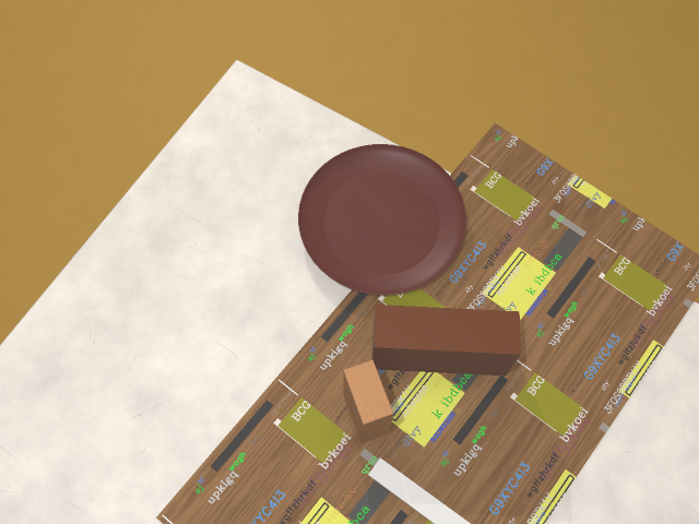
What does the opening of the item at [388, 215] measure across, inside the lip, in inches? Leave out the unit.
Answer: 8.3
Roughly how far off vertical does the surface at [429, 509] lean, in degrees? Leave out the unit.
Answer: 89
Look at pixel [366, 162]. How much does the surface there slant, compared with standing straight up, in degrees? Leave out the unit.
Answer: 72
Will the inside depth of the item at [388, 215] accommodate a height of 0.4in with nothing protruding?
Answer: Yes.
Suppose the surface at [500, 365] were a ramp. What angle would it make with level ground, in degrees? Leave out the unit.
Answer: 90
